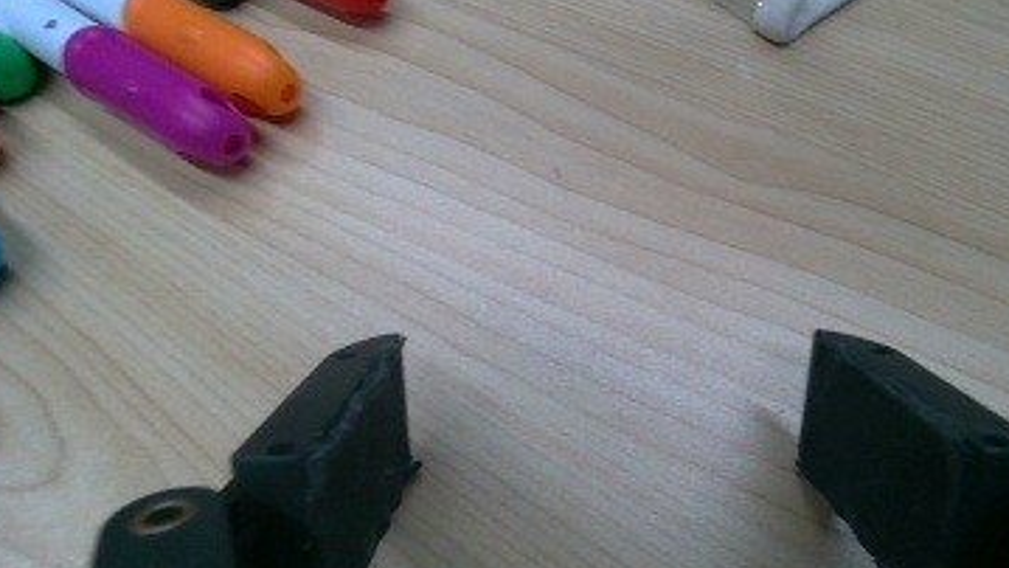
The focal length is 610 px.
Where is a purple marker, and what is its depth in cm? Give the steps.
Position in the image: (125, 77)
Edges: (90, 96), (125, 38)
Apparent size = √((125 − 90)² + (96 − 38)²) = 68 px
Actual size ≈ 1.5 cm
Depth = focal length × actual size ÷ apparent size = 610 × 1.5 ÷ 68 = 13.5 cm
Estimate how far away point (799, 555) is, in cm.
9.7
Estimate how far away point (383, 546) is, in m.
0.10
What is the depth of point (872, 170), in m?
0.14
